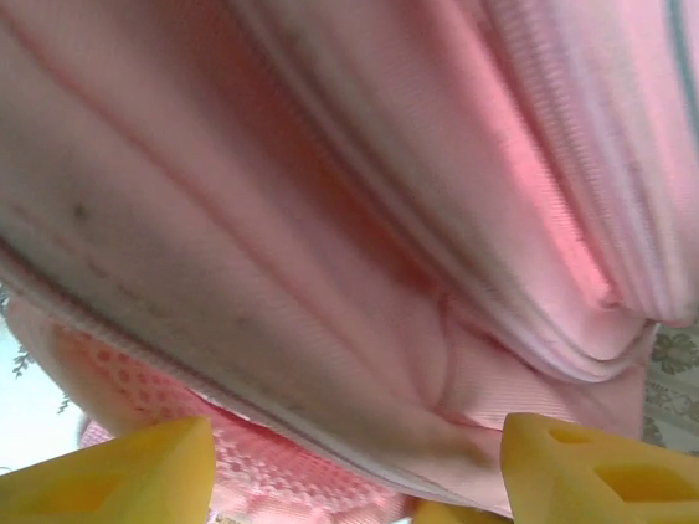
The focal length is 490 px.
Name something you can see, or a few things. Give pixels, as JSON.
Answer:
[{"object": "pink fabric", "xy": [345, 209]}]

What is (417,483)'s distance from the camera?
104 mm

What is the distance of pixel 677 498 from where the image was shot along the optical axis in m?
0.07

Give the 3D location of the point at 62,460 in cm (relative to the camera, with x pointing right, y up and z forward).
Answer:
(-4.4, -3.0, 7.3)

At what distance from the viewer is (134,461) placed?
0.07m

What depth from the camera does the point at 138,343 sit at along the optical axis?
7.6 centimetres

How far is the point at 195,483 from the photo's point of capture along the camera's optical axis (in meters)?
0.08

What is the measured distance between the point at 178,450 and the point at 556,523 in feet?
0.19

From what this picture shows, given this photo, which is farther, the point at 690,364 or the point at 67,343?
the point at 690,364

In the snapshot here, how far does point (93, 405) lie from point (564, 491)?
0.283 ft

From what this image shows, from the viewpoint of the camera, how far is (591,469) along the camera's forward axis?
6.8 cm

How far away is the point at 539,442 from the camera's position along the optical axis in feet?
0.25

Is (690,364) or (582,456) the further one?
(690,364)

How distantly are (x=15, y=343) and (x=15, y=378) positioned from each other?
10mm

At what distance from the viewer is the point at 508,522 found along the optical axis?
4.97 inches

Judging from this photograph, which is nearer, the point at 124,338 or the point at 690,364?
the point at 124,338

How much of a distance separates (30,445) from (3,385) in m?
0.02

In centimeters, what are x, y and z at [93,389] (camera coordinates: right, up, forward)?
(-5.1, -2.5, 9.6)
